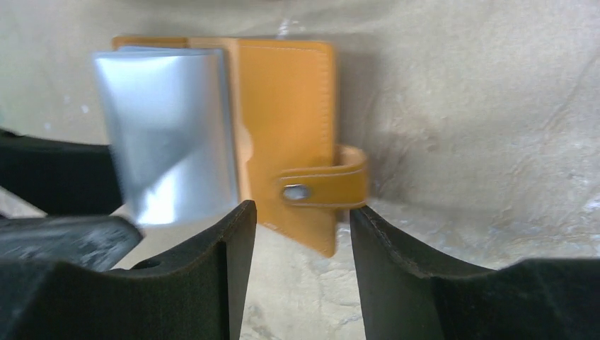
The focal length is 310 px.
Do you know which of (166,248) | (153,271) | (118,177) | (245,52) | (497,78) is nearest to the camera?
(153,271)

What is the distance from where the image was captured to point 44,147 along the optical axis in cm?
15.8

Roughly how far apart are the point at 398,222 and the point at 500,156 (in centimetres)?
5.6

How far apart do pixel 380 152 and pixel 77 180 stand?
0.163m

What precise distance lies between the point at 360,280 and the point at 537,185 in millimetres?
81

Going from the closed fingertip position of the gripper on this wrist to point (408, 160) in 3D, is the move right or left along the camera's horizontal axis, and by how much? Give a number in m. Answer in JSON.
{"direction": "right", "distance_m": 0.049}

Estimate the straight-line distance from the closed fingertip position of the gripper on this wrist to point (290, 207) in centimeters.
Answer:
1.0

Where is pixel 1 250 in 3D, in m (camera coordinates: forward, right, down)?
(0.105, -0.105, 0.026)

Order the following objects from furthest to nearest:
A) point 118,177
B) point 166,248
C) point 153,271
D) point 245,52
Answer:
point 166,248
point 118,177
point 245,52
point 153,271

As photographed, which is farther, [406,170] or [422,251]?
[406,170]

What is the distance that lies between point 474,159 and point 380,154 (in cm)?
4.0

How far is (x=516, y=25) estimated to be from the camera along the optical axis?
10.7 centimetres

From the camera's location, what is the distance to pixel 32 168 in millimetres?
159

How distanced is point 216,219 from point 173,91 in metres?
0.098

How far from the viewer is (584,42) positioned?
101mm

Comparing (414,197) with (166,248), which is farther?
(166,248)

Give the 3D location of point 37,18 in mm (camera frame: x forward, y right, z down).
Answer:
(223, -197, -115)

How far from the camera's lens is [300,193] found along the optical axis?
14.0cm

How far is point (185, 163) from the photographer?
16.4cm

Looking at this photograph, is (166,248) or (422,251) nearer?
(422,251)

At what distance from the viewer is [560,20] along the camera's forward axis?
10.1 centimetres

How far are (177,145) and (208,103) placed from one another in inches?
1.07

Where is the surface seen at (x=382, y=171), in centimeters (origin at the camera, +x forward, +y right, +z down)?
(15.0, 3.7, -0.2)

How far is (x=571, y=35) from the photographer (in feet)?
0.333

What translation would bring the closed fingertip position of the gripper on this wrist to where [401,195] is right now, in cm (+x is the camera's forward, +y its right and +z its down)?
(0.1, 4.9, -0.5)

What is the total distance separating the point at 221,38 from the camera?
15.8cm

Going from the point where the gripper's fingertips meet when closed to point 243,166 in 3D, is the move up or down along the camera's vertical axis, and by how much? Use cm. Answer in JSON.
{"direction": "up", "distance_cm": 2.0}
